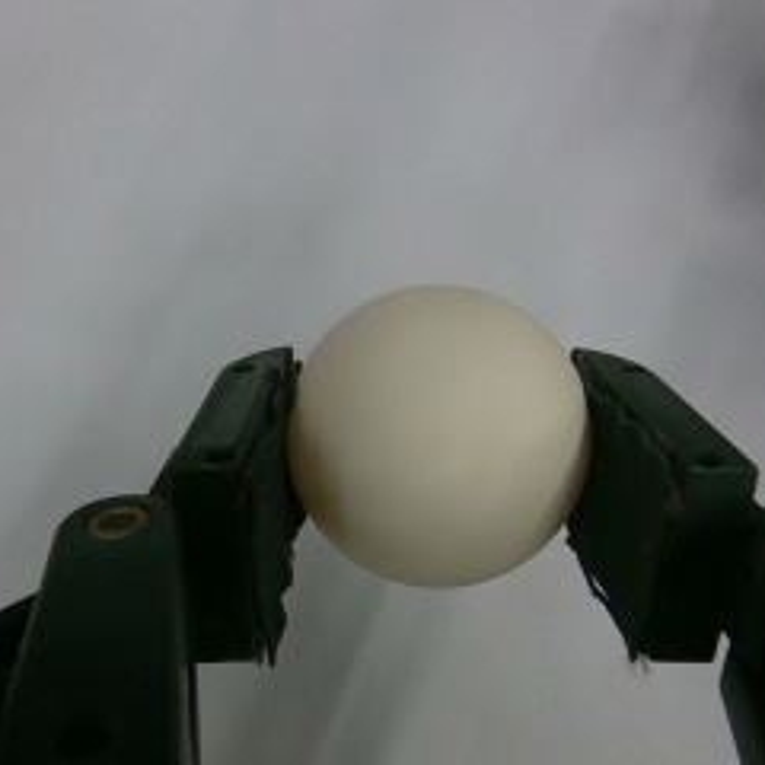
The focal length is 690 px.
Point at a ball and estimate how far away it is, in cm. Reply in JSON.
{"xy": [438, 435], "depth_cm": 7.0}
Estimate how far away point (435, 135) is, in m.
0.205
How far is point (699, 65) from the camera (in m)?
0.215
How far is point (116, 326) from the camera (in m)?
0.184
